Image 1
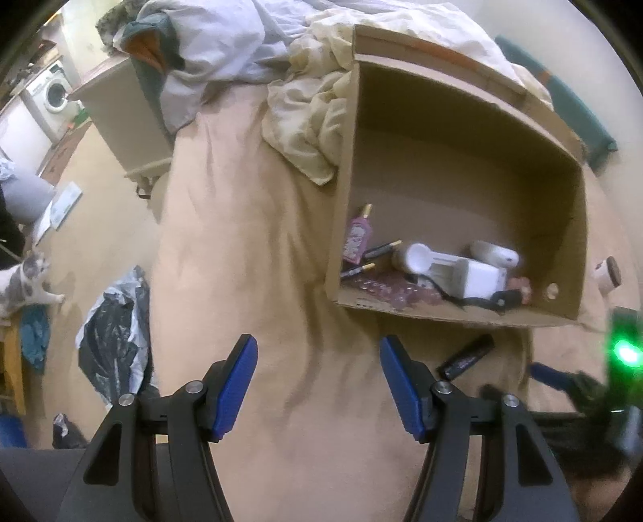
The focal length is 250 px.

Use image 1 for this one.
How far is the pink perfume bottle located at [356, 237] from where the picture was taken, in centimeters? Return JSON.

{"estimate_cm": 23.0}

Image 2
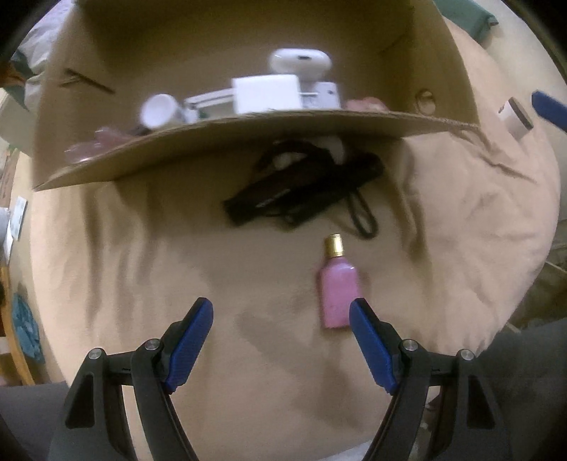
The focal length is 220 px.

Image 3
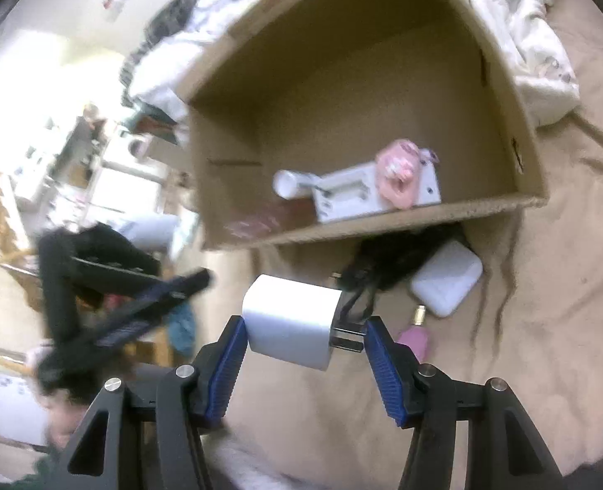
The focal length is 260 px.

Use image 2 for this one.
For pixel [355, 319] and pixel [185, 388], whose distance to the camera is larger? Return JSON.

{"estimate": "pixel [185, 388]"}

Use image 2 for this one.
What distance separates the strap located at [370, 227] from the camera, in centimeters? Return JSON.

{"estimate_cm": 14.6}

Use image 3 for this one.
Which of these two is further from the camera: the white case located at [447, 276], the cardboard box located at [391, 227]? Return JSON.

{"estimate": "white case"}

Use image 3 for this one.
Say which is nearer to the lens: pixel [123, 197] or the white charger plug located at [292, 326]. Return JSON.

{"estimate": "white charger plug located at [292, 326]"}

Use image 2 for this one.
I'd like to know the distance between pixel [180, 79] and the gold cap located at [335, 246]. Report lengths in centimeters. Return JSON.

{"estimate_cm": 19.3}

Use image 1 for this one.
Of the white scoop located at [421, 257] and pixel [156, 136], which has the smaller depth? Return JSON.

{"estimate": "white scoop located at [421, 257]"}

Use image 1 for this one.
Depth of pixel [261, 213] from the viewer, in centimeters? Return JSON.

{"estimate_cm": 25.6}

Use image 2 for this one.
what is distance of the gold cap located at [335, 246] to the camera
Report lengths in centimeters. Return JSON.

{"estimate_cm": 14.1}

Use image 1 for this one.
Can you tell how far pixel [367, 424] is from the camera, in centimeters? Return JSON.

{"estimate_cm": 18.7}

